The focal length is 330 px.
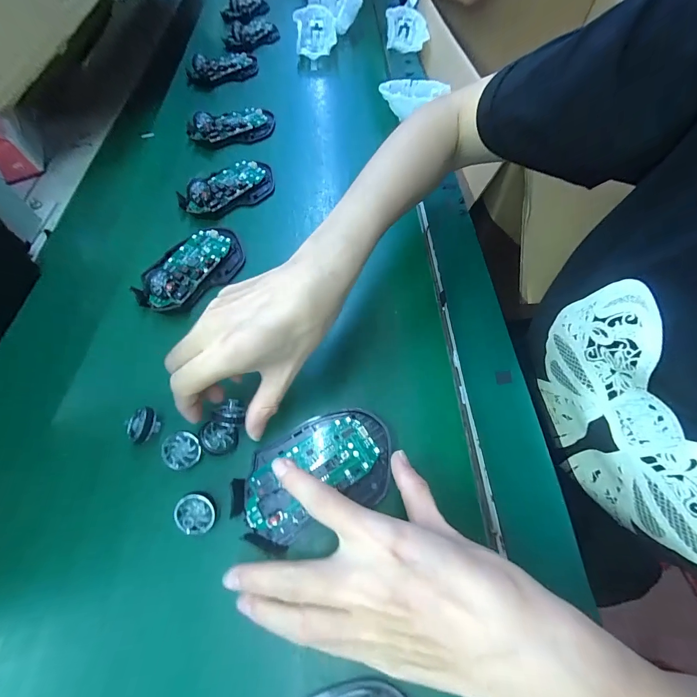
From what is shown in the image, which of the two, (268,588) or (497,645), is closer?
(497,645)

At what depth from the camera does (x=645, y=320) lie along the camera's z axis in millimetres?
182

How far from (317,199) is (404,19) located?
44.9 centimetres

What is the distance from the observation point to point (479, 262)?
342 mm

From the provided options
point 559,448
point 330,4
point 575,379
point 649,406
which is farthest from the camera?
point 330,4

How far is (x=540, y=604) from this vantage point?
0.141 metres

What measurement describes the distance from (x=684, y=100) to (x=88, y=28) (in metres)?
0.568

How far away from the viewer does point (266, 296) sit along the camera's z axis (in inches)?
7.84

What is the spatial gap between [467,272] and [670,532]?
0.800ft

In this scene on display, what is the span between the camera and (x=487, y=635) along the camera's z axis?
13.6 cm

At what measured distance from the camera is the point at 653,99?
0.167 m

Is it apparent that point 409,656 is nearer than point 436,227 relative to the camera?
Yes

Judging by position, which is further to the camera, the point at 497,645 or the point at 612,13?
the point at 612,13

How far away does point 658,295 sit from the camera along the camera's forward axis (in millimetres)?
178

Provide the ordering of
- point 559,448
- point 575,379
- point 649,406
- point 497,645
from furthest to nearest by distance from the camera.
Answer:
point 559,448 > point 575,379 > point 649,406 > point 497,645

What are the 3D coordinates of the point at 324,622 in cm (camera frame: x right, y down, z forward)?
(-1.1, 13.2, 15.7)

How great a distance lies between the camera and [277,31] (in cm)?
59.7

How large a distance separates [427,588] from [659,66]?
27.7 centimetres

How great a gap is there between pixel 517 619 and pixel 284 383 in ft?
0.545

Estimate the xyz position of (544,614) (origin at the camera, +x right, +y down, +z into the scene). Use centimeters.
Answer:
(8.3, 11.2, 13.7)

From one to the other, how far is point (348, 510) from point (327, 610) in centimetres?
4.5

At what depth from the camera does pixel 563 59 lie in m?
0.201

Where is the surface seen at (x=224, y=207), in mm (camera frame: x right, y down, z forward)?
(-139, -158, 366)
